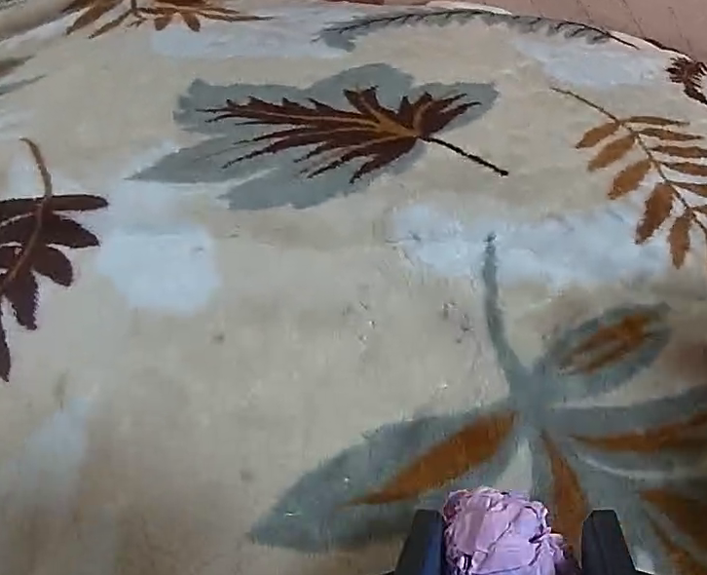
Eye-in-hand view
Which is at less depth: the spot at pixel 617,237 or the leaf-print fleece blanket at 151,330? I'd say the leaf-print fleece blanket at 151,330.
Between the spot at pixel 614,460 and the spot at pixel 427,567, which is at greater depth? I think the spot at pixel 614,460.
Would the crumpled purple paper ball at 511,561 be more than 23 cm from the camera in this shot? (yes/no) No.
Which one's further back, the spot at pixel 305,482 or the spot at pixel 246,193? The spot at pixel 246,193 is further.
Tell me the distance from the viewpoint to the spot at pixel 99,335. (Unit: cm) The depth is 17.2 cm.
